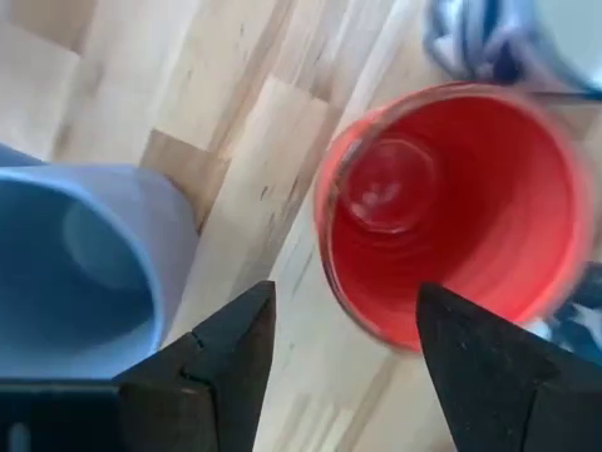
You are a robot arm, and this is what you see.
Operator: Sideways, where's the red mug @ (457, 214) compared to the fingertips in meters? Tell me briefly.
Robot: Estimate: 0.057 meters to the right.
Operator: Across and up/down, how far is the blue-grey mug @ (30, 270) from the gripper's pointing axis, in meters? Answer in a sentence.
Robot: It's 0.139 meters to the left and 0.025 meters down.
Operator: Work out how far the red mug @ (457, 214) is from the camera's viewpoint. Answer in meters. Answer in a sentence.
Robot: I'd say 0.192 meters.
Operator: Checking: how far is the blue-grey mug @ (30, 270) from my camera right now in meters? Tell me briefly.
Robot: Around 0.183 meters.
